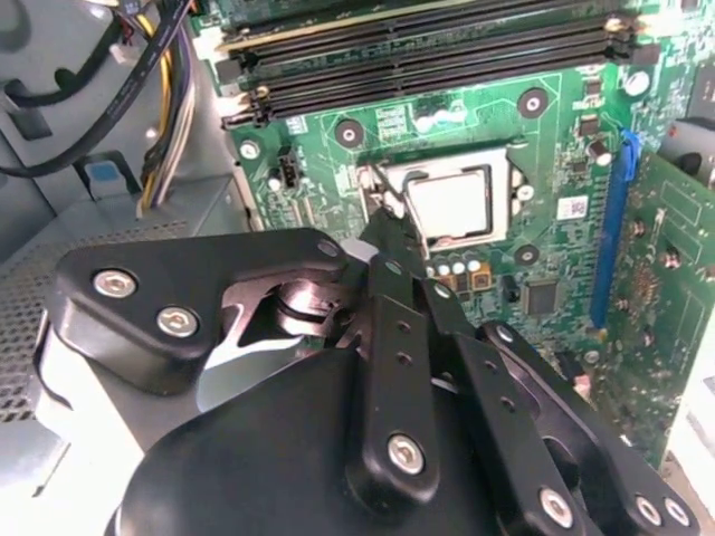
<question>The cpu located at column 453, row 201 and point column 244, row 306: which one is nearer to the camera?</question>
<answer>Point column 244, row 306</answer>
<question>Out of point column 552, row 152 and point column 456, row 257, which is closer in?</question>
<answer>Point column 552, row 152</answer>
<question>Is point column 350, row 106 more remote from the camera than point column 280, row 247?</question>
<answer>Yes</answer>
<question>In this photo, does point column 77, row 365 lie less than 3 cm from the point the shot was taken from?</question>
<answer>No</answer>
<question>Measure the straight-line distance from the cpu located at column 453, row 201 to point column 244, row 306.</question>
<answer>Around 12.8 cm</answer>
<question>How far is point column 350, row 106 located from point column 585, row 184?</question>
<answer>Around 11.2 cm</answer>
